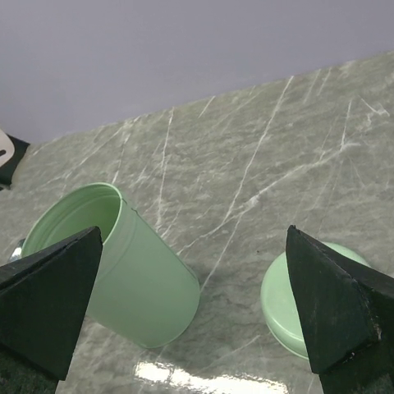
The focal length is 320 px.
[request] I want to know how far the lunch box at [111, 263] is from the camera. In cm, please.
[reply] Around 25.6 cm.
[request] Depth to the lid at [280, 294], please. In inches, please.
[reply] Around 11.9 in.
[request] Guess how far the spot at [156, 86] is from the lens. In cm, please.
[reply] Around 64.9 cm.
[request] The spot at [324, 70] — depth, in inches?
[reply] Around 20.7 in.
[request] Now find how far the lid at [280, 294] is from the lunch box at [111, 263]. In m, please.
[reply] Around 0.158 m.
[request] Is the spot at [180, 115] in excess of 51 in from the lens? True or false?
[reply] False.
